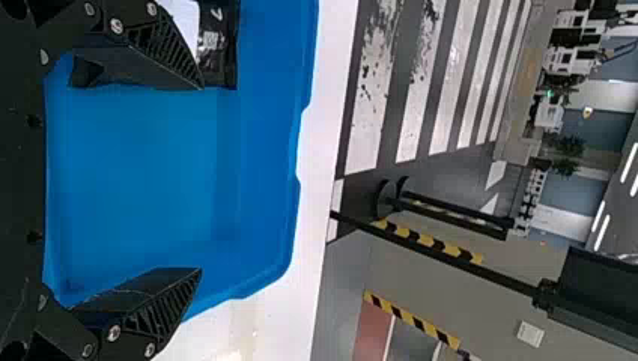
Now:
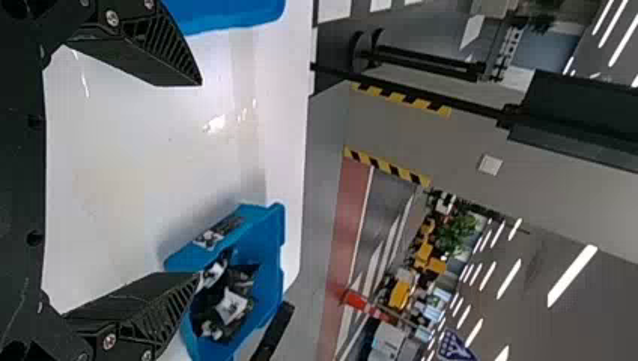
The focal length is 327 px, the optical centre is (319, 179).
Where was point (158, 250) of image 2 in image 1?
out of view
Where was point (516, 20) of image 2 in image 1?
[539, 163]
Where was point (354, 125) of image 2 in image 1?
[376, 269]
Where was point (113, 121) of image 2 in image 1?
out of view
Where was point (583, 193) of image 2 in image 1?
out of view
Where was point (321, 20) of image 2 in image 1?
[347, 172]
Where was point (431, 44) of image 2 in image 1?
[455, 187]
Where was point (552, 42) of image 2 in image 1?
[579, 186]
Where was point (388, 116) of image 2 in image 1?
[412, 264]
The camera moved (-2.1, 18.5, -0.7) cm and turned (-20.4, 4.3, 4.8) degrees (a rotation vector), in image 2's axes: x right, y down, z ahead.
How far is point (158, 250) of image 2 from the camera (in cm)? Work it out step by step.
Match in image 1: out of view, so can't triangulate
Depth by eye ≈ 47.5 cm
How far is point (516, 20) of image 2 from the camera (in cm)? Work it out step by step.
Match in image 1: (539, 163)
Lens distortion: small
Without the rotation = (539, 163) rotated by (20.4, -4.3, -4.8) degrees = (516, 24)
Shift in y = 24 - 20 = 4 px, too small to triangulate
Depth by eye ≈ 963.3 cm
